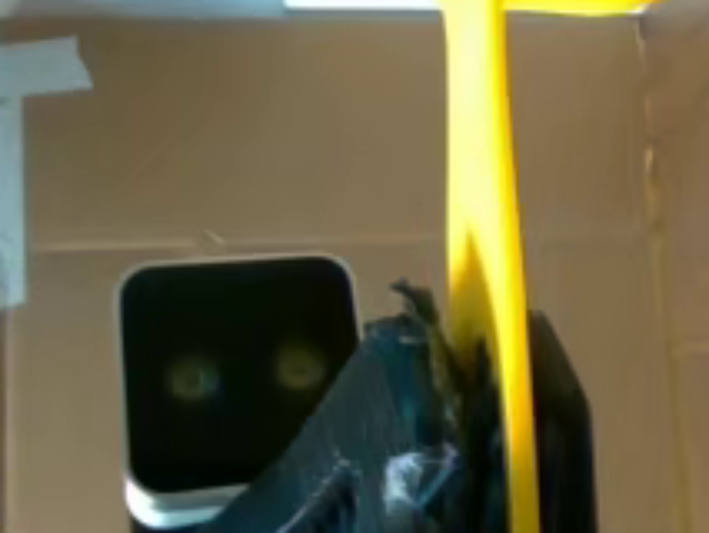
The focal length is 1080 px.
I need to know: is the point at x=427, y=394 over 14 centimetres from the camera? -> No.
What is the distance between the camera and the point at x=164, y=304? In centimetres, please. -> About 18.6 centimetres.
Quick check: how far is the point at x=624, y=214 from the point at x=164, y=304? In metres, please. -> About 0.875 metres.
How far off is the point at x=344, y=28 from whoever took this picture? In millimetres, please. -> About 1028 millimetres.
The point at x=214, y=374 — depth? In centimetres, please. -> About 18.5 centimetres.
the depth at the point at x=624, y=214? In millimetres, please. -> About 1009 millimetres.
